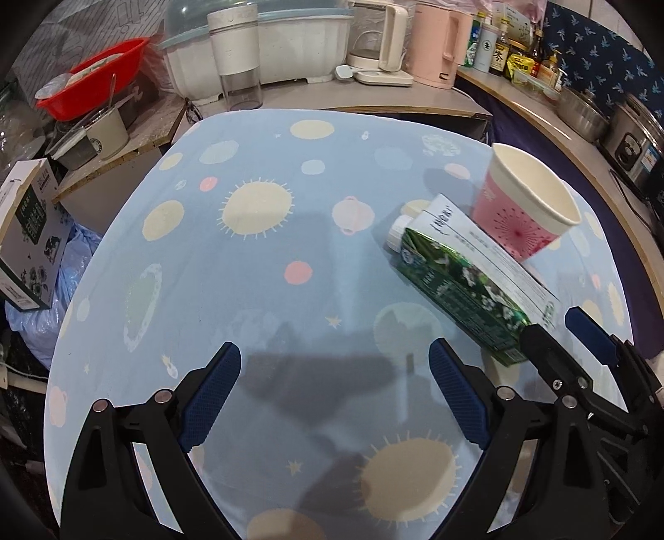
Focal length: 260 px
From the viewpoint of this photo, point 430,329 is 16 centimetres away.
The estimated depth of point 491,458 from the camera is 4 centimetres.
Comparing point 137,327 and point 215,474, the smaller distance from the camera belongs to point 215,474.
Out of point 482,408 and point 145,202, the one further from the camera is point 145,202.
